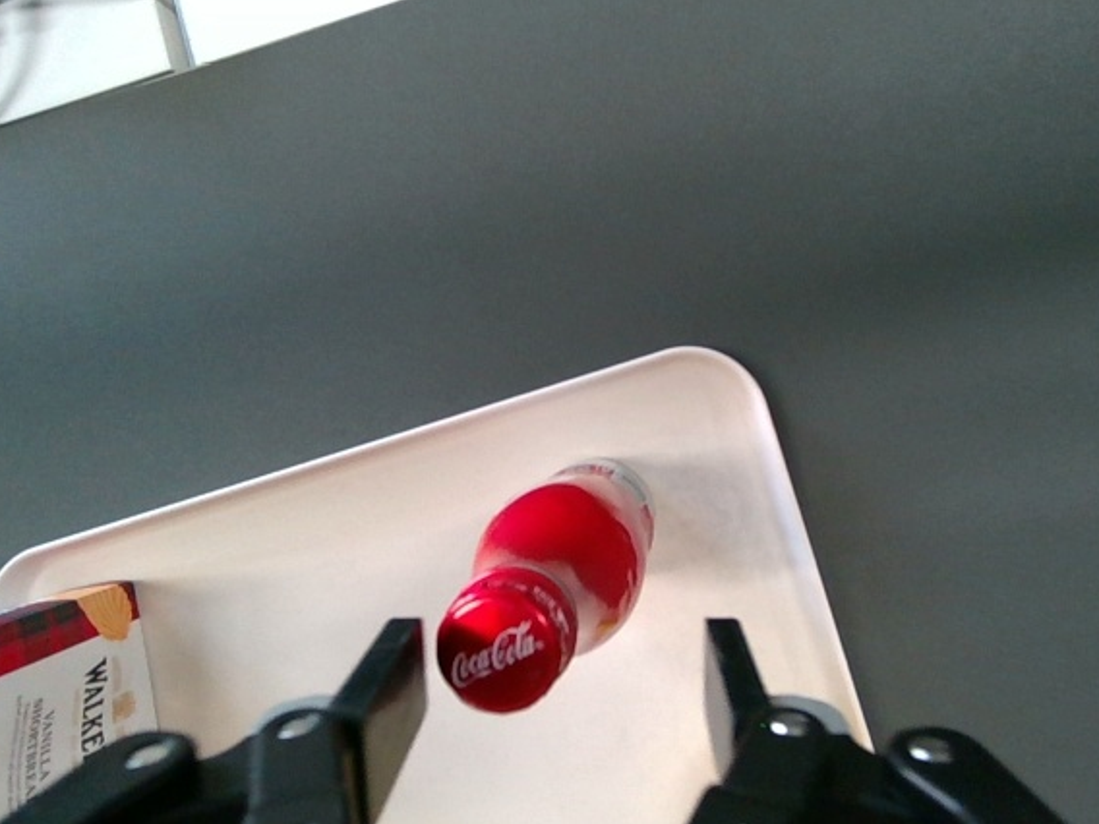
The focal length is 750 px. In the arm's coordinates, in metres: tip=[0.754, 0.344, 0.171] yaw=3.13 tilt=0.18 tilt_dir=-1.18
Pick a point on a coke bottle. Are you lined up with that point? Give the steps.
Coke bottle: at (490, 637)
Going straight down, the gripper lands at: (554, 651)
Error right in the picture ≈ -0.013 m
Error up in the picture ≈ 0.004 m
Picture right, in the arm's axes = (cos(yaw), sin(yaw)) = (cos(3.13), sin(3.13)) = (-1.000, 0.012)
Picture up, in the arm's axes = (-sin(yaw), cos(yaw)) = (-0.012, -1.000)
Move = error right × picture right + error up × picture up = -0.013 × (-1.000, 0.012) + 0.004 × (-0.012, -1.000) = (0.013, -0.004) m
Goal = tip + move = (0.754, 0.344) + (0.013, -0.004) = (0.767, 0.340) m
Length of the move = √(0.013² + (-0.004)²) = 0.014 m
Lined up (within 0.02 m)? 0.014 < 0.02, so yes
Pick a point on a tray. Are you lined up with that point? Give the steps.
Tray: at (271, 577)
Going straight down, the gripper lands at: (554, 651)
Error right in the picture ≈ -0.158 m
Error up in the picture ≈ -0.020 m, ignoring height (the point only appears above the landing spot because of the viewpoint)
Picture right, in the arm's axes = (cos(yaw), sin(yaw)) = (cos(3.13), sin(3.13)) = (-1.000, 0.012)
Picture up, in the arm's axes = (-sin(yaw), cos(yaw)) = (-0.012, -1.000)
Move = error right × picture right + error up × picture up = -0.158 × (-1.000, 0.012) + (-0.020) × (-0.012, -1.000) = (0.158, 0.018) m
Goal = tip + move = (0.754, 0.344) + (0.158, 0.018) = (0.912, 0.362) m
Length of the move = √(0.158² + 0.018²) = 0.159 m
Lined up (within 0.02 m)? 0.159 ≥ 0.02, so no
